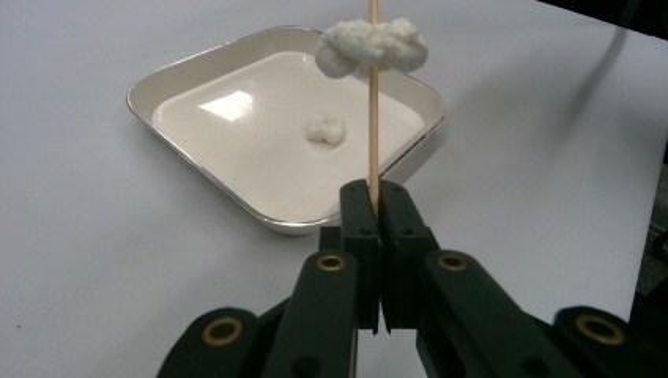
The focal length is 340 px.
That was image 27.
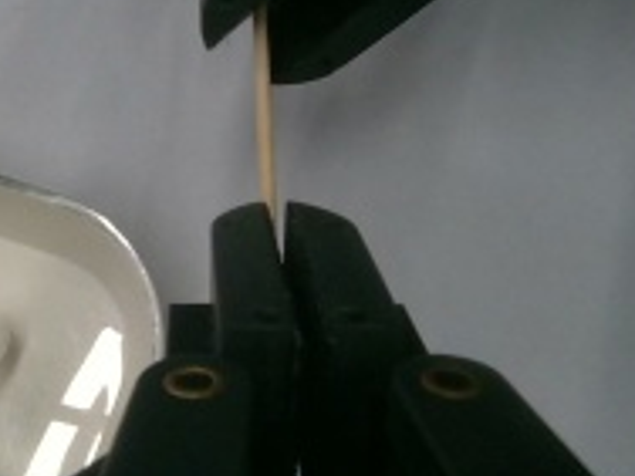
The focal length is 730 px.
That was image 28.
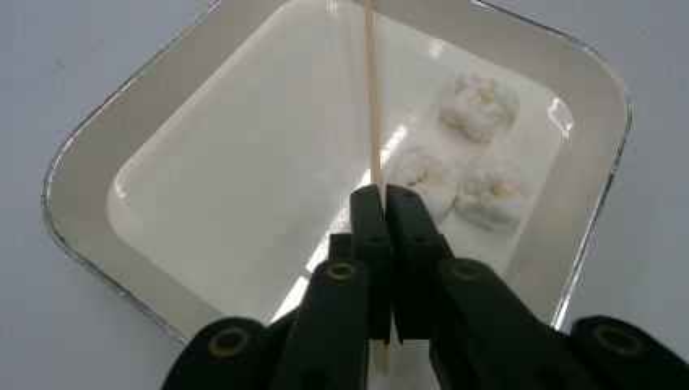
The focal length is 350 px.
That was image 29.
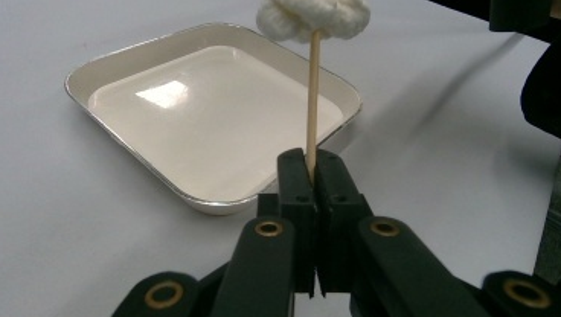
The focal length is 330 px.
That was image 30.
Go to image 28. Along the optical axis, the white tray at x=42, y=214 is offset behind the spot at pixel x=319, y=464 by 5.8 centimeters.
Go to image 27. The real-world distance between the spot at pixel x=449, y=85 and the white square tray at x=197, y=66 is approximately 18.7 centimeters.
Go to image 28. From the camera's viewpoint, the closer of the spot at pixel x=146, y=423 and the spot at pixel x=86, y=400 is the spot at pixel x=146, y=423.
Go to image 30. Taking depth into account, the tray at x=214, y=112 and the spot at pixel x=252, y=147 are 4.0 centimeters apart.
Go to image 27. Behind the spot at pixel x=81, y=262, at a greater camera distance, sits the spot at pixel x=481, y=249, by 2.7 centimeters.
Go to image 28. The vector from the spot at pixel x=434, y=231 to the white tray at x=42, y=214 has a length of 8.0 centimeters.
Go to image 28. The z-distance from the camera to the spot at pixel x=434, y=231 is 15.8 centimeters.
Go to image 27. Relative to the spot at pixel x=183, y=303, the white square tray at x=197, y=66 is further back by 8.7 centimeters.
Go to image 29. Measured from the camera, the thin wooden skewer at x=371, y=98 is 13.6 centimeters away.
